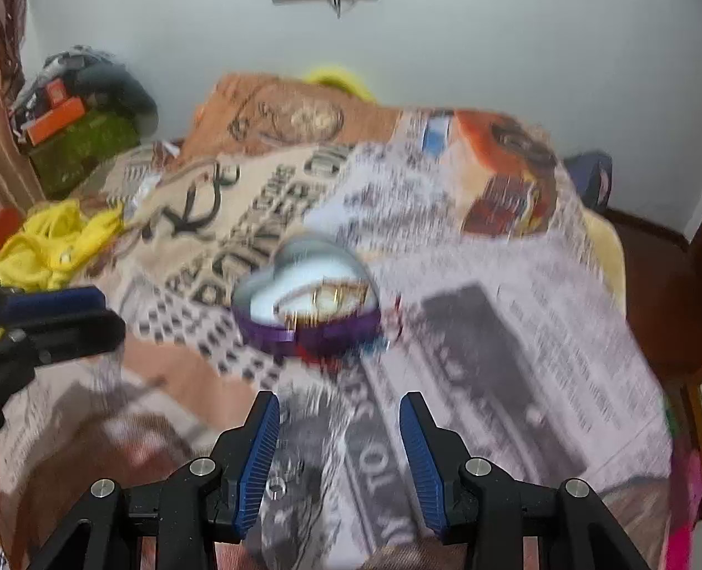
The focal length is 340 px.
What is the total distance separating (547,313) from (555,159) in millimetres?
482

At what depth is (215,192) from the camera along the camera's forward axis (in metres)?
0.35

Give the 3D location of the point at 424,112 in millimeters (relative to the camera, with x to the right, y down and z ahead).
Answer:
(182, -426, 755)

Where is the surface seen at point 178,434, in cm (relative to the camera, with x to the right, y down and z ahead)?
(-9.9, 8.4, 16.5)

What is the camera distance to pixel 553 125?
1.18 meters

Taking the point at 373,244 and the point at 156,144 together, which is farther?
the point at 156,144

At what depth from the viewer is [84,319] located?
0.337ft

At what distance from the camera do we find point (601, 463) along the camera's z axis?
149 mm

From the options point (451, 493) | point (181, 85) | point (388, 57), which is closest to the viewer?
point (451, 493)

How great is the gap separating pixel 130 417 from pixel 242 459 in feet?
0.43

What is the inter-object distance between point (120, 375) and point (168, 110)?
1699 millimetres

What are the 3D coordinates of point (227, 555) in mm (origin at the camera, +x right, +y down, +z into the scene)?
(-59, 130, 119)

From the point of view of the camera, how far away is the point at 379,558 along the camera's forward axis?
0.405ft

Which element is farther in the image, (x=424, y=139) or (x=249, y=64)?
(x=249, y=64)

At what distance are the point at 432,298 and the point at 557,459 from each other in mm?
151

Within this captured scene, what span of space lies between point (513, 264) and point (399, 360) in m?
0.15

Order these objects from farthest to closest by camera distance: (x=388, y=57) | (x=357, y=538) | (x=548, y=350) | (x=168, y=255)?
(x=388, y=57) → (x=168, y=255) → (x=548, y=350) → (x=357, y=538)

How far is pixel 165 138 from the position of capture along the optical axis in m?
1.49

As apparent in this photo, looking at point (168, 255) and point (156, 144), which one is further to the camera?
point (156, 144)

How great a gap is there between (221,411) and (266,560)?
96mm

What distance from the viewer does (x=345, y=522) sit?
0.14 metres

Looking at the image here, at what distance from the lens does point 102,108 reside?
1.12 metres

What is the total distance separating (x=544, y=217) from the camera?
1.249 feet
